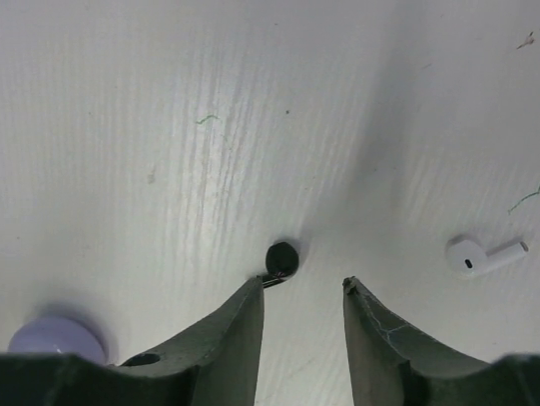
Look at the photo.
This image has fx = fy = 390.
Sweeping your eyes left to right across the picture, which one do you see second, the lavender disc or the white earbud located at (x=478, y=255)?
The white earbud.
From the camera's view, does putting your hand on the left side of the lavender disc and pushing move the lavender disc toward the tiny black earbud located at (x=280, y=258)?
Yes.
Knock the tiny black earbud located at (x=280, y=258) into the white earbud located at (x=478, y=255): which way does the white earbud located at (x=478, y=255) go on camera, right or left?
Right.
